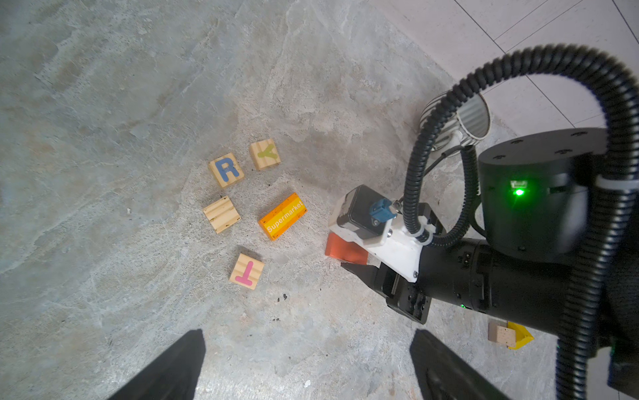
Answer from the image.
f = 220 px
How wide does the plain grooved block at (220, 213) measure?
2.9 cm
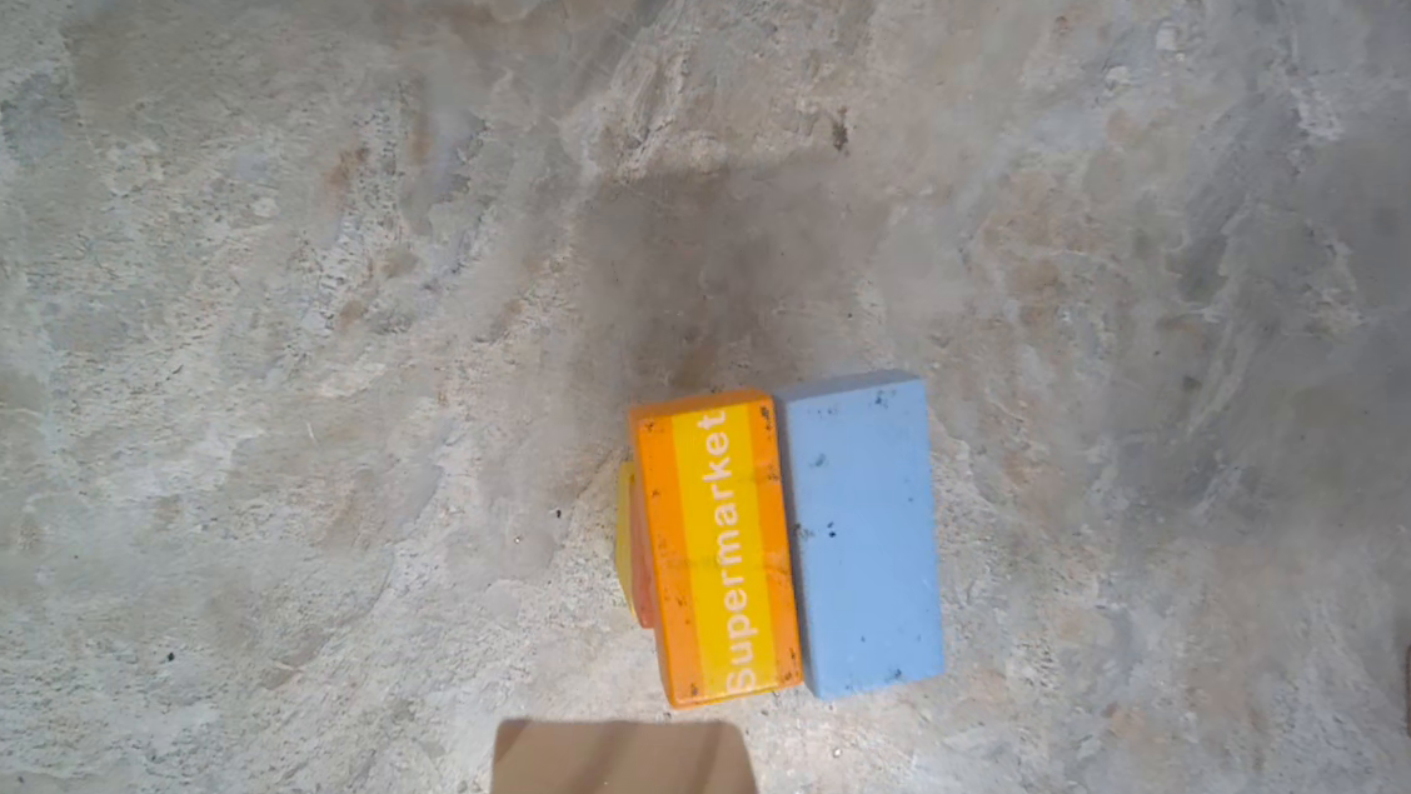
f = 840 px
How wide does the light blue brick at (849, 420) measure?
3.0 cm
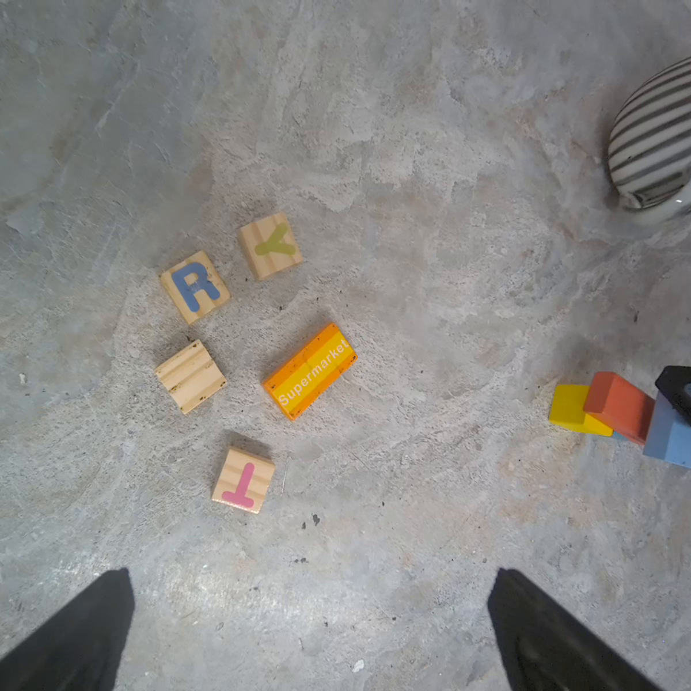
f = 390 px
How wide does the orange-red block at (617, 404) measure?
3.3 cm
